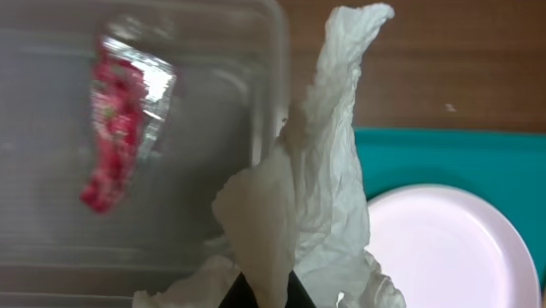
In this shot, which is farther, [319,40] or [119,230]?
[319,40]

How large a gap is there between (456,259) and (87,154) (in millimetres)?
332

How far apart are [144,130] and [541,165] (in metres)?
0.357

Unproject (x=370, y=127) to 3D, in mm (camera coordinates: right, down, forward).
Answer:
(86, -23, 286)

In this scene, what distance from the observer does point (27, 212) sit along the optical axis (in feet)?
0.858

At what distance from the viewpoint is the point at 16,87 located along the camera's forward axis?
267 millimetres

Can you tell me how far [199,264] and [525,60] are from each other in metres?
0.349

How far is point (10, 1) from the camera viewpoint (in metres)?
0.270

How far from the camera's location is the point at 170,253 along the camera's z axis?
267 millimetres

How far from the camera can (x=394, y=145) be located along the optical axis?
0.284 m

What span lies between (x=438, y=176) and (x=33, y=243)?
353 millimetres

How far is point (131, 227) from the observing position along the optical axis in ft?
0.873

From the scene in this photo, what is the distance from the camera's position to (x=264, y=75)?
28.3 cm

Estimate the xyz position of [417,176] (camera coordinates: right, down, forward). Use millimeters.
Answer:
(128, 20, 285)

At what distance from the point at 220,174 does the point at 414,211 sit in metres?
0.172

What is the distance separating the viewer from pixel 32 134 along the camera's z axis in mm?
266

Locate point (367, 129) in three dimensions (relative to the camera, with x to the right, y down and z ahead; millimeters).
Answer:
(79, -20, 272)

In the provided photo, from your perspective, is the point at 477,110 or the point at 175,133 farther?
the point at 477,110

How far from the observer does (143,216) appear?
0.877ft

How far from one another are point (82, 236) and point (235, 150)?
0.147 metres
